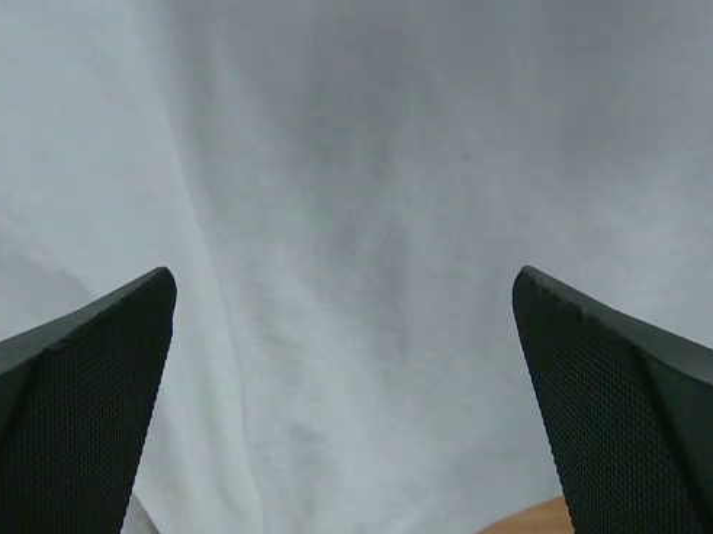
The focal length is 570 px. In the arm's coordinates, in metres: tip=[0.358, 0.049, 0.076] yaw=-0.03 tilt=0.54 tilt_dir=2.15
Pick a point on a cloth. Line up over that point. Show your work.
Cloth: pixel (344, 92)
Spot straight below the gripper: (400, 198)
Error right in the image ≈ -0.021 m
Error up in the image ≈ 0.036 m
Image right, in the arm's axes = (cos(yaw), sin(yaw)) = (cos(-0.03), sin(-0.03)) = (1.000, -0.030)
Image up, in the arm's axes = (-sin(yaw), cos(yaw)) = (0.030, 1.000)
Move = error right × image right + error up × image up = -0.021 × (1.000, -0.030) + 0.036 × (0.030, 1.000) = (-0.020, 0.037) m
Target = tip + move = (0.358, 0.049) + (-0.020, 0.037) = (0.338, 0.086) m
Length of the move = √((-0.020)² + 0.037²) = 0.042 m
Lined up already (within 0.02 m)? 0.042 ≥ 0.02, so no
